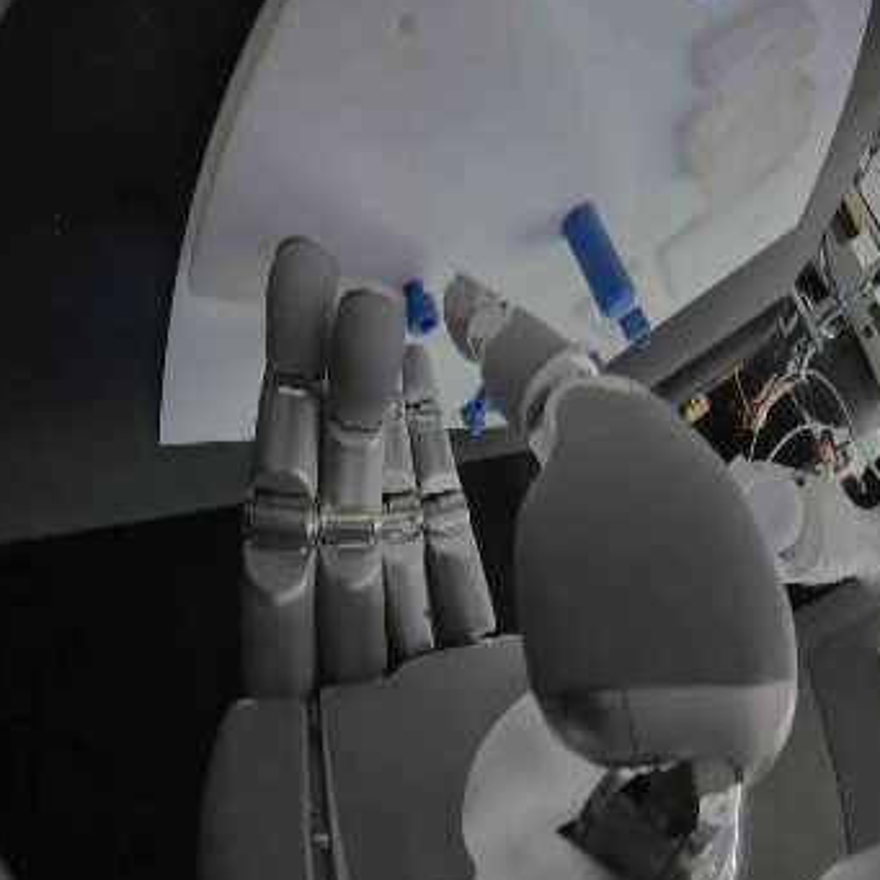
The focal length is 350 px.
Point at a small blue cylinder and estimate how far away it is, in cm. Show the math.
Location: (584, 233)
Edge pixels: (574, 210), (623, 312)
Apparent span = sqrt((623 - 574)**2 + (312 - 210)**2) = 113 px
Physical span ~ 4.1 cm
Depth = focal length * physical span / apparent span = 350 * 4.1 / 113 = 12.7 cm
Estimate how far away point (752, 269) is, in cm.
33.0
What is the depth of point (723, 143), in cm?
13.1
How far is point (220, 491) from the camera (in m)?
0.24
